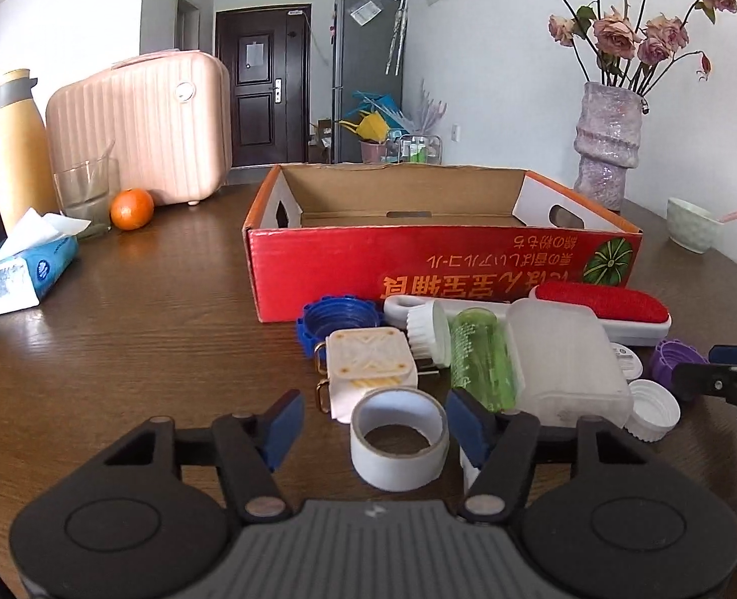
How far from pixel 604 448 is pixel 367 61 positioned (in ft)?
10.367

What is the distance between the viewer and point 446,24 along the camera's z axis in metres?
1.714

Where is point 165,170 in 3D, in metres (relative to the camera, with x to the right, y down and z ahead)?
(-0.297, -0.189, 0.467)

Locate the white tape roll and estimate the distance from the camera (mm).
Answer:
(399, 444), 174 mm

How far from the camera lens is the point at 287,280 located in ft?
0.794

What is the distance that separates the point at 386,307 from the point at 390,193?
0.831 feet

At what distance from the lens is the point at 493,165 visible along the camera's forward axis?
1.490m

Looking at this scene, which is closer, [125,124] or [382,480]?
[382,480]

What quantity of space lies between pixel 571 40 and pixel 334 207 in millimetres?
562

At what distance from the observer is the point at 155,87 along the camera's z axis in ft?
1.317

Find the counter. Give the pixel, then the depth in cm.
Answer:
(127,351), 22.5 cm

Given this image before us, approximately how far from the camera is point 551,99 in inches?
40.38

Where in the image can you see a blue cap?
[339,319]

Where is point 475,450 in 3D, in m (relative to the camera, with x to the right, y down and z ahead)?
(0.032, 0.046, 0.104)

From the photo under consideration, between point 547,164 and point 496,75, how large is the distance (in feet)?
1.801

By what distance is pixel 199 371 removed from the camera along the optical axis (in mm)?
214

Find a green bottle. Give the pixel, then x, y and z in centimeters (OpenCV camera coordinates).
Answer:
(482, 361), at (5.9, 3.2, 18.6)

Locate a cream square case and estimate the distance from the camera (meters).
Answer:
(370, 366), 0.179 meters

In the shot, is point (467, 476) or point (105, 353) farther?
point (105, 353)

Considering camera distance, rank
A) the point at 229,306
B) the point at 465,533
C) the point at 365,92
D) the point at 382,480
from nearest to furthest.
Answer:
the point at 465,533
the point at 382,480
the point at 229,306
the point at 365,92

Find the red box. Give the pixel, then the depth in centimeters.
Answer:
(444,271), 25.4 centimeters

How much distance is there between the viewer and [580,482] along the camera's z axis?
0.059 m

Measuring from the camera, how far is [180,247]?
0.378 m
